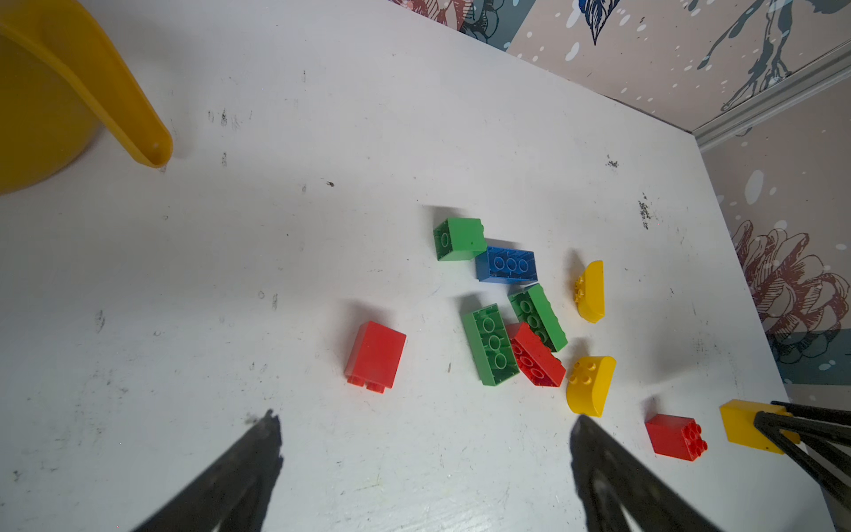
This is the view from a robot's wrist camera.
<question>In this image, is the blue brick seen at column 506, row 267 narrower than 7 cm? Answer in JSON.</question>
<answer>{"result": true}</answer>
